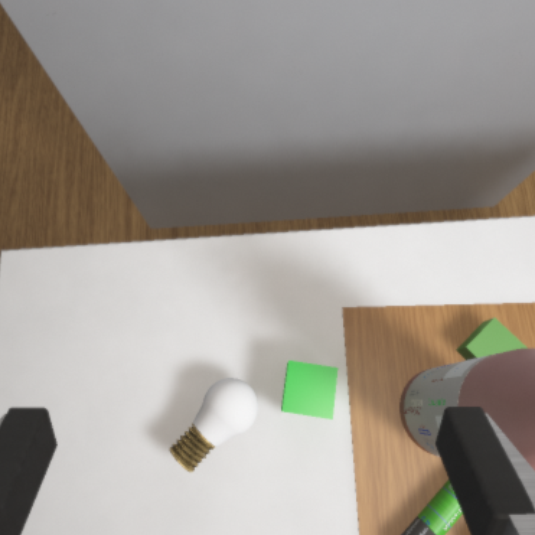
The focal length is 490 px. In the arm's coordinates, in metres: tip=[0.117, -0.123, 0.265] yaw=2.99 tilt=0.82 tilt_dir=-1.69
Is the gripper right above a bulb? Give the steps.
Bulb: at (217, 421)
Going straight down, the gripper lands at: (263, 410)
Error right in the image ≈ -0.034 m
Error up in the image ≈ -0.007 m
Image right, in the arm's axes = (cos(yaw), sin(yaw)) = (cos(2.99), sin(2.99)) = (-0.989, 0.151)
Image up, in the arm's axes = (-sin(yaw), cos(yaw)) = (-0.151, -0.989)
Move = error right · image right + error up · image up = -0.034 · (-0.989, 0.151) + (-0.007) · (-0.151, -0.989) = (0.035, 0.002) m
Target = tip + move = (0.117, -0.123) + (0.035, 0.002) = (0.152, -0.121) m
Distance to move = √(0.035² + 0.002²) = 0.035 m
Lined up (within 0.02 m)? 0.035 ≥ 0.02, so no
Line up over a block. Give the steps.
Block: at (309, 390)
Going straight down, the gripper lands at: (263, 410)
Error right in the image ≈ 0.034 m
Error up in the image ≈ 0.014 m
Image right, in the arm's axes = (cos(yaw), sin(yaw)) = (cos(2.99), sin(2.99)) = (-0.989, 0.151)
Image up, in the arm's axes = (-sin(yaw), cos(yaw)) = (-0.151, -0.989)
Move = error right · image right + error up · image up = 0.034 · (-0.989, 0.151) + 0.014 · (-0.151, -0.989) = (-0.036, -0.009) m
Target = tip + move = (0.117, -0.123) + (-0.036, -0.009) = (0.081, -0.132) m
Distance to move = √((-0.036)² + (-0.009)²) = 0.037 m
Lined up before moving (within 0.02 m)? 0.037 ≥ 0.02, so no
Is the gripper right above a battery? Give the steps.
Battery: at (430, 525)
Going straight down, the gripper lands at: (263, 410)
Error right in the image ≈ 0.119 m
Error up in the image ≈ -0.080 m
Image right, in the arm's axes = (cos(yaw), sin(yaw)) = (cos(2.99), sin(2.99)) = (-0.989, 0.151)
Image up, in the arm's axes = (-sin(yaw), cos(yaw)) = (-0.151, -0.989)
Move = error right · image right + error up · image up = 0.119 · (-0.989, 0.151) + (-0.080) · (-0.151, -0.989) = (-0.106, 0.097) m
Target = tip + move = (0.117, -0.123) + (-0.106, 0.097) = (0.011, -0.026) m
Distance to move = √((-0.106)² + 0.097²) = 0.144 m
Lined up (within 0.02 m)? 0.144 ≥ 0.02, so no
